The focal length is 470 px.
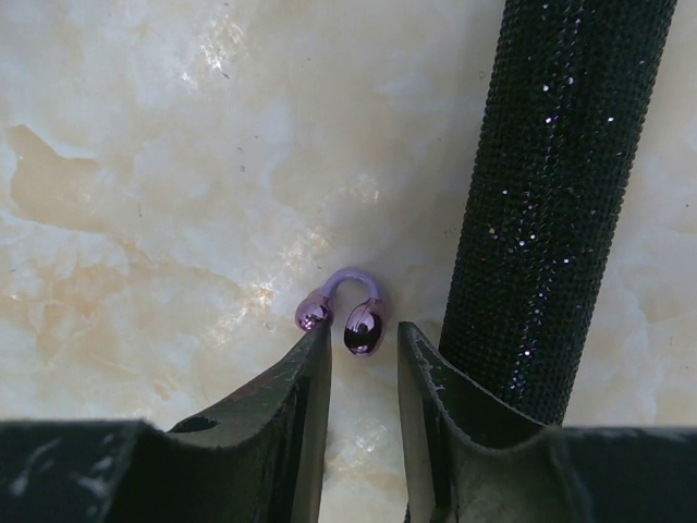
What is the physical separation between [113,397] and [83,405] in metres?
0.01

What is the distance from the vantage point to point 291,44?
0.478ft

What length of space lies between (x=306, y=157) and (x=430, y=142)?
0.04 m

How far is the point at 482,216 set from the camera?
0.12 metres

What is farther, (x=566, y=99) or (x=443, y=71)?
(x=443, y=71)

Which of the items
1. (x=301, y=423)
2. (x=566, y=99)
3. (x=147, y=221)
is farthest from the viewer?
(x=147, y=221)

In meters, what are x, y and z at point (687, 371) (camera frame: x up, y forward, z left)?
(-0.037, 0.151, -0.115)

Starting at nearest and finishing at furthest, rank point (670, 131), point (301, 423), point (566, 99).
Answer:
point (301, 423), point (566, 99), point (670, 131)

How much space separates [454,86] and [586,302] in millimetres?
75

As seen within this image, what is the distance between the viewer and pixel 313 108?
14.9 cm

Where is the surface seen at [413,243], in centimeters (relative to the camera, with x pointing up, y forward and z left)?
(0.6, 15.3, -2.1)

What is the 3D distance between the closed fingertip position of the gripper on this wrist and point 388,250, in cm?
2.7

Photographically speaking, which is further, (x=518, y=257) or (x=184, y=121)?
(x=184, y=121)

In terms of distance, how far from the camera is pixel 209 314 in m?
0.17

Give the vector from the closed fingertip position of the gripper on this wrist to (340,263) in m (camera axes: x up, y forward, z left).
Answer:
(0.021, 0.008, 0.008)

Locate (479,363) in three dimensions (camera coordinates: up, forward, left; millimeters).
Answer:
(-27, 123, -35)

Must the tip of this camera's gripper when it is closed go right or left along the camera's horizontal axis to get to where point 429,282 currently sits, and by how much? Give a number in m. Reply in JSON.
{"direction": "right", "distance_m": 0.022}

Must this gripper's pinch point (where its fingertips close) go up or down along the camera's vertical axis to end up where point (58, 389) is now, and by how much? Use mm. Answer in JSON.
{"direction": "down", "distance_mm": 26}

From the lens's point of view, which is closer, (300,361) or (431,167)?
(300,361)

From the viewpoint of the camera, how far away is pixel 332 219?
15.5 centimetres

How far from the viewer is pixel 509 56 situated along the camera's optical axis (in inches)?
4.45

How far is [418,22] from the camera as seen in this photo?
0.460ft

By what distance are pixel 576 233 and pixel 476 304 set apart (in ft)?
0.10

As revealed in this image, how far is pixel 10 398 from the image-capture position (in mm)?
181

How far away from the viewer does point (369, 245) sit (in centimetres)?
15.5

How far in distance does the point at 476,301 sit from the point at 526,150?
0.04 metres

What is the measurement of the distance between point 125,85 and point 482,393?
142 millimetres
